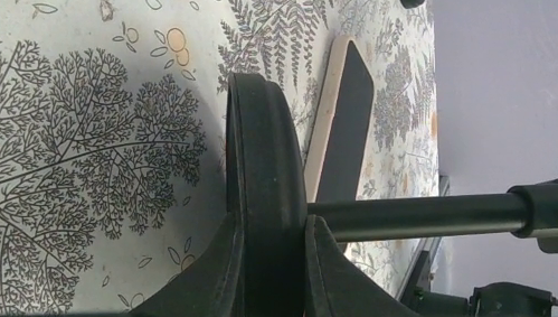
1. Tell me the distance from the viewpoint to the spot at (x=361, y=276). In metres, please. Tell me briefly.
Estimated at 0.094 m.
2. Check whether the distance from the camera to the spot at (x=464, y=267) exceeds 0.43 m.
yes
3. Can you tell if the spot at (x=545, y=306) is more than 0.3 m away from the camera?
yes
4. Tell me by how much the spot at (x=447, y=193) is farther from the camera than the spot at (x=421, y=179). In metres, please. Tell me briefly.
0.207 m, approximately.
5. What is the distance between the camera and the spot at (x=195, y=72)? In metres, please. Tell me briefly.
The camera is 0.210 m from the spot at (x=195, y=72).
